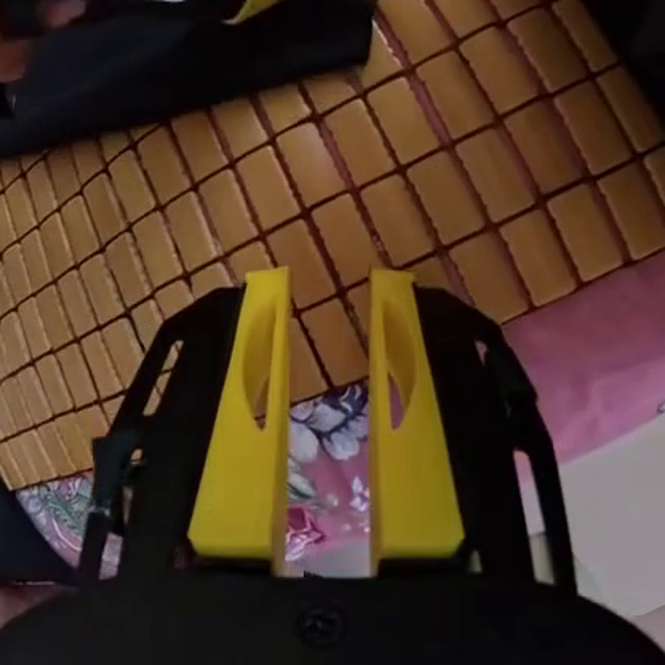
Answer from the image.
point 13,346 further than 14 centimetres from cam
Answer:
yep
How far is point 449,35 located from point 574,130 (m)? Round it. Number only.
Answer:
0.08
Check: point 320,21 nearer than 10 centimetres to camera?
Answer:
nope
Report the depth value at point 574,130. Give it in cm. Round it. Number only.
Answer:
18
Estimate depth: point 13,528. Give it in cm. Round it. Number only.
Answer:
35
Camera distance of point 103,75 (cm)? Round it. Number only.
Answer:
23
